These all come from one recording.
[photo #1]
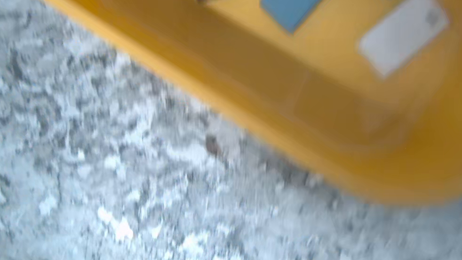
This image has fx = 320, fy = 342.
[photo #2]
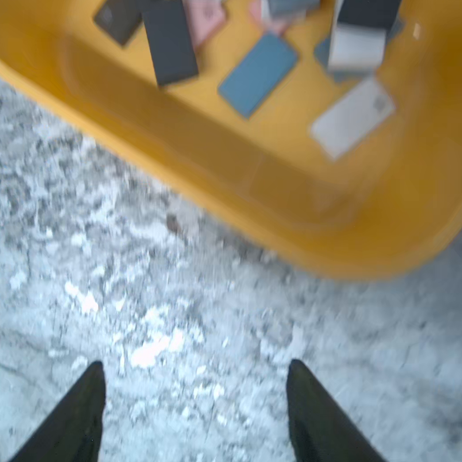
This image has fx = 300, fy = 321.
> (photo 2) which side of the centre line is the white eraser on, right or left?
right
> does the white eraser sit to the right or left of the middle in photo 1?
right
